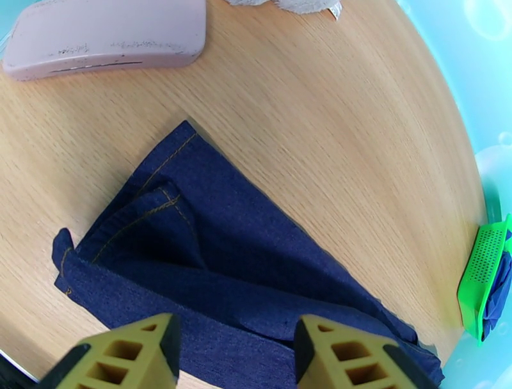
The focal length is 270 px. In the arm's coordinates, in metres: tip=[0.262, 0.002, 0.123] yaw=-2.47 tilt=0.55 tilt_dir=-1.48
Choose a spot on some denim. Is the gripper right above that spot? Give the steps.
Denim: at (191, 244)
Going straight down, the gripper lands at: (195, 259)
Gap right in the picture ≈ -0.003 m
Gap up in the picture ≈ 0.012 m
Picture right, in the arm's axes = (cos(yaw), sin(yaw)) = (cos(-2.47), sin(-2.47)) = (-0.783, -0.622)
Picture up, in the arm's axes = (-sin(yaw), cos(yaw)) = (0.622, -0.783)
Move = gap right · picture right + gap up · picture up = -0.003 · (-0.783, -0.622) + 0.012 · (0.622, -0.783) = (0.010, -0.008) m
Target = tip + move = (0.262, 0.002) + (0.010, -0.008) = (0.272, -0.006) m
Distance to move = √(0.010² + (-0.008)²) = 0.013 m
Lined up (within 0.02 m)? 0.013 < 0.02, so yes
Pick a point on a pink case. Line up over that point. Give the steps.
Pink case: at (61, 37)
Going straight down, the gripper lands at: (195, 259)
Gap right in the picture ≈ -0.108 m
Gap up in the picture ≈ 0.158 m
Picture right, in the arm's axes = (cos(yaw), sin(yaw)) = (cos(-2.47), sin(-2.47)) = (-0.783, -0.622)
Picture up, in the arm's axes = (-sin(yaw), cos(yaw)) = (0.622, -0.783)
Move = gap right · picture right + gap up · picture up = -0.108 · (-0.783, -0.622) + 0.158 · (0.622, -0.783) = (0.183, -0.057) m
Target = tip + move = (0.262, 0.002) + (0.183, -0.057) = (0.445, -0.055) m
Distance to move = √(0.183² + (-0.057)²) = 0.192 m
Already lined up (within 0.02 m)? 0.192 ≥ 0.02, so no
